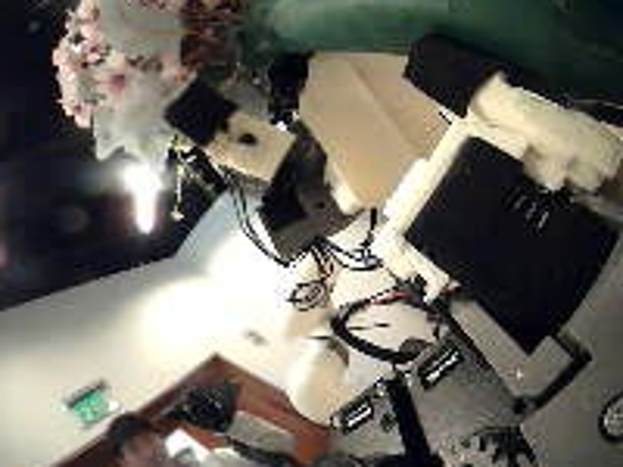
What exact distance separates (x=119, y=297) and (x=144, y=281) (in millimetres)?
364

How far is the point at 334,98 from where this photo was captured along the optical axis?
96 millimetres

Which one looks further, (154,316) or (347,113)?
(154,316)

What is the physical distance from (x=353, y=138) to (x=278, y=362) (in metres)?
1.948

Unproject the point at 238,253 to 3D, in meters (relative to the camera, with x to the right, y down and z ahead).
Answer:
(-0.845, 0.234, 2.646)

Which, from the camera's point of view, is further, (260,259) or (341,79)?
(260,259)

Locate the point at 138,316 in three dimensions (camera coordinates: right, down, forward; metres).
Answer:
(-1.588, 0.759, 1.790)

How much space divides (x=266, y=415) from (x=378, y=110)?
1919 millimetres

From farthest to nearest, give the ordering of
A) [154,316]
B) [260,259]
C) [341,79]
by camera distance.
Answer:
[260,259]
[154,316]
[341,79]

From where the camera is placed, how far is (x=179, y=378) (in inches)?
54.67

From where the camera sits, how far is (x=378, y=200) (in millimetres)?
105

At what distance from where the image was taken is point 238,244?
9.006ft

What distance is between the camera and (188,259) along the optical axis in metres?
2.681

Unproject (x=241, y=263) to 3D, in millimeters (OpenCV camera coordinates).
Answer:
(-780, 330, 2550)

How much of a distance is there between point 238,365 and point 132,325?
101.9 centimetres

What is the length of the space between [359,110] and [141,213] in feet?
8.980

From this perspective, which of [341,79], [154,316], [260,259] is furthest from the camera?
[260,259]

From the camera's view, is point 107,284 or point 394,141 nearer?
point 394,141

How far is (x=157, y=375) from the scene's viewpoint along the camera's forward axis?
133.6cm

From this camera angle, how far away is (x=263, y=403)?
1.457 meters

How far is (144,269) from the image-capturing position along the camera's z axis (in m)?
2.384

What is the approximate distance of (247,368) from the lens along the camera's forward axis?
1.640 metres

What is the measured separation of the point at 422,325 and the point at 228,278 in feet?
6.563
